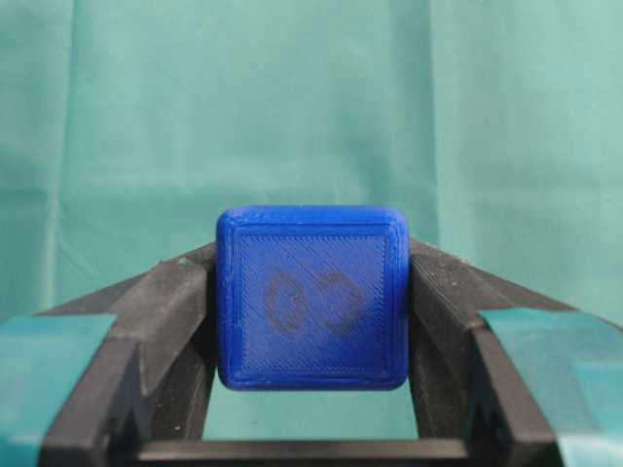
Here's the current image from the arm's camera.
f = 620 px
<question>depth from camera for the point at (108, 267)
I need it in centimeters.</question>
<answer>40 cm</answer>
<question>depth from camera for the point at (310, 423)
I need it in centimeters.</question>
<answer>38 cm</answer>
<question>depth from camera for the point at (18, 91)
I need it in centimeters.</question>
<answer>41 cm</answer>
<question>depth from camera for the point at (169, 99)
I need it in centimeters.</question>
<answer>41 cm</answer>
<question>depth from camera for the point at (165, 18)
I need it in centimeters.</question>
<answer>42 cm</answer>
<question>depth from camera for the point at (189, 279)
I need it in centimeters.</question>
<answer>13 cm</answer>
